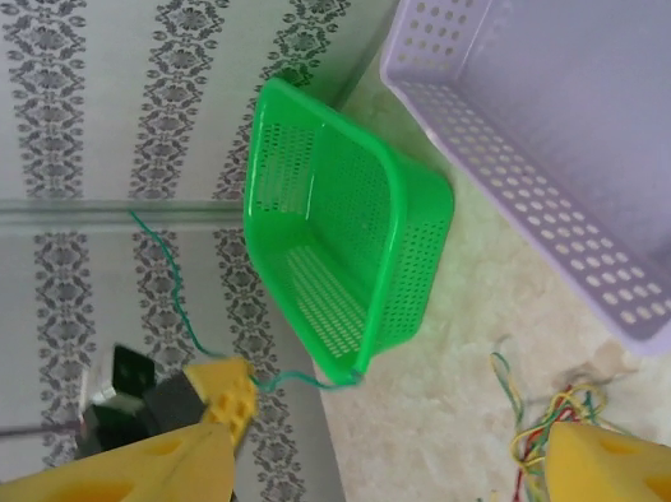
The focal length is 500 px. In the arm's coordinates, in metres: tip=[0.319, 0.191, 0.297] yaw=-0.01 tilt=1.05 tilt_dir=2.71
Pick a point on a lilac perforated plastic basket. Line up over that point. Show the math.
Lilac perforated plastic basket: pixel (609, 86)
Where the gripper would land: right of the image
Offset right in the image ≈ -0.150 m
Offset up in the image ≈ 0.135 m
Image right, in the arm's axes = (cos(yaw), sin(yaw)) = (cos(-0.01), sin(-0.01)) = (1.000, -0.010)
Image up, in the arm's axes = (-sin(yaw), cos(yaw)) = (0.010, 1.000)
Move = offset right × image right + offset up × image up = -0.150 × (1.000, -0.010) + 0.135 × (0.010, 1.000) = (-0.149, 0.137) m
Goal = tip + move = (0.319, 0.191) + (-0.149, 0.137) = (0.170, 0.328) m
Length of the move = √((-0.149)² + 0.137²) = 0.202 m
Lined up before moving (within 0.02 m)? 0.202 ≥ 0.02, so no
